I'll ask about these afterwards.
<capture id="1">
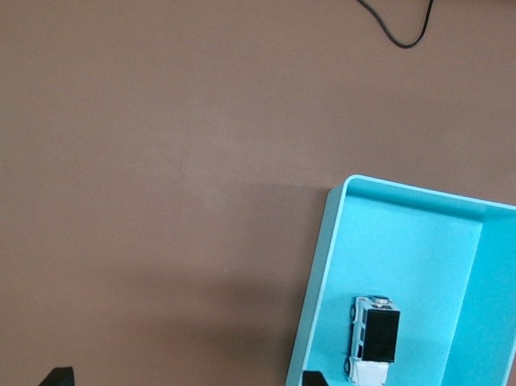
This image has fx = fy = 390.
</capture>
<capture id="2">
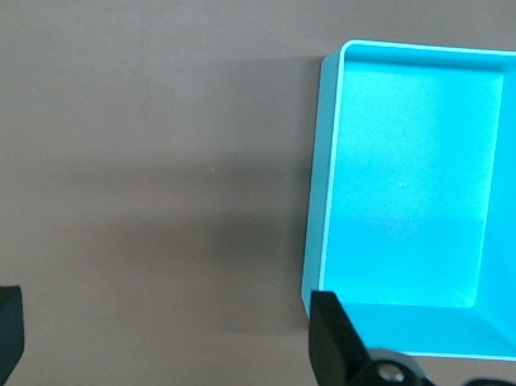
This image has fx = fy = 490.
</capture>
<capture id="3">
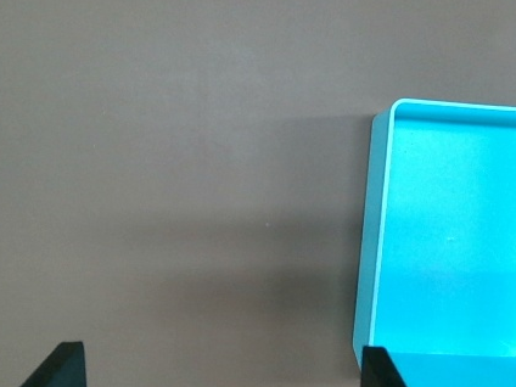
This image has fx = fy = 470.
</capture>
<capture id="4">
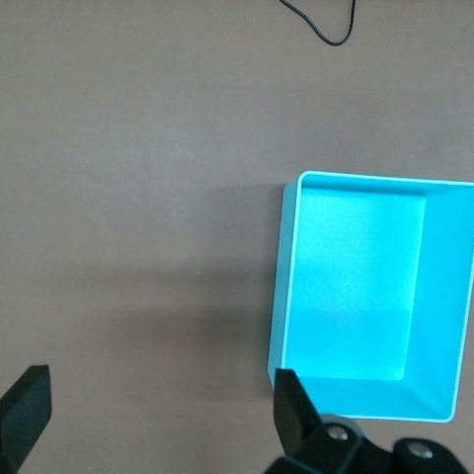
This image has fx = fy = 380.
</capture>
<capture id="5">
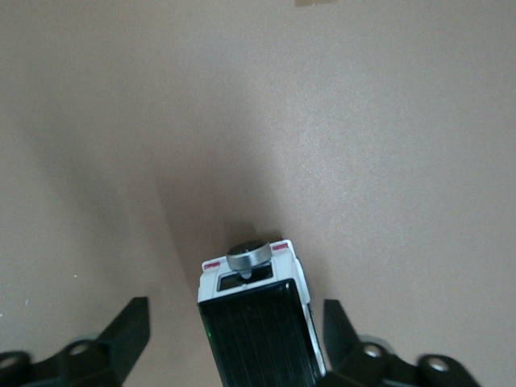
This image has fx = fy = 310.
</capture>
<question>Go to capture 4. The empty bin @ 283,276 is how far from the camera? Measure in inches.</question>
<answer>Roughly 20.9 inches</answer>
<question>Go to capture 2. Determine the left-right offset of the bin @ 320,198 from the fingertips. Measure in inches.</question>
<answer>5.5 inches right</answer>
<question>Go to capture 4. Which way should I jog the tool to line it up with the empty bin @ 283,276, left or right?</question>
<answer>Right</answer>
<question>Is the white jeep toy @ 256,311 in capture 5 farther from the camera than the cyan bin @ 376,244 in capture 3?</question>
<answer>No</answer>
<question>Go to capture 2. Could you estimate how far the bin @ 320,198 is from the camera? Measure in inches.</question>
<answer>Roughly 20.6 inches</answer>
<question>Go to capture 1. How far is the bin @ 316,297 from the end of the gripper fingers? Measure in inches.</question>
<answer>Roughly 13.1 inches</answer>
